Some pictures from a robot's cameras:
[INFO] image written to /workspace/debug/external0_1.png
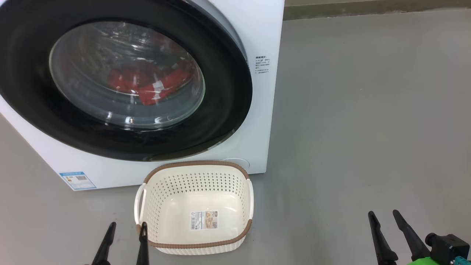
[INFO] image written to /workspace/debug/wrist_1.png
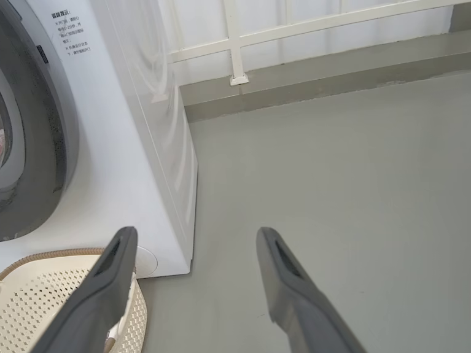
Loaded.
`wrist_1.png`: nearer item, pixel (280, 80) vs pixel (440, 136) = Pixel (440, 136)
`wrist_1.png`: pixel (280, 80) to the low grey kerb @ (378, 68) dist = 32.6 centimetres
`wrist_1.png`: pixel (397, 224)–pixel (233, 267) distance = 33.4 centimetres
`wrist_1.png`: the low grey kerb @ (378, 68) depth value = 112.1 centimetres
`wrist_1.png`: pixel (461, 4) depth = 124.3 centimetres
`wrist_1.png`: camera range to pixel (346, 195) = 73.0 centimetres
